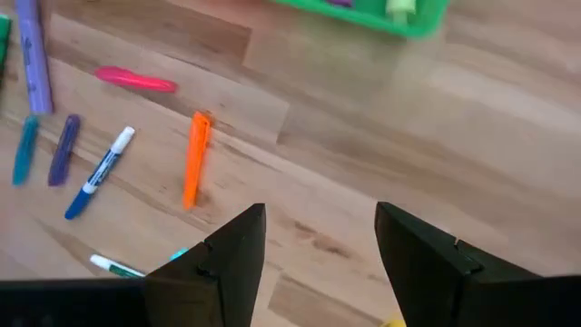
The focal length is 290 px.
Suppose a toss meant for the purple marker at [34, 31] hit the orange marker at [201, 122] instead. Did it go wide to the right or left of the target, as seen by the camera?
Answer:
right
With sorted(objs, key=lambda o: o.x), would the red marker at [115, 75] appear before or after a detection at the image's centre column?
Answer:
before
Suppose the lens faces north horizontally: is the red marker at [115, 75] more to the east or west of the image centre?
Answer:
west
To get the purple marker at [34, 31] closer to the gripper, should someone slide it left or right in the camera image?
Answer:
right
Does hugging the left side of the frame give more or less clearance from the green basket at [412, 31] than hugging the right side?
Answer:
more
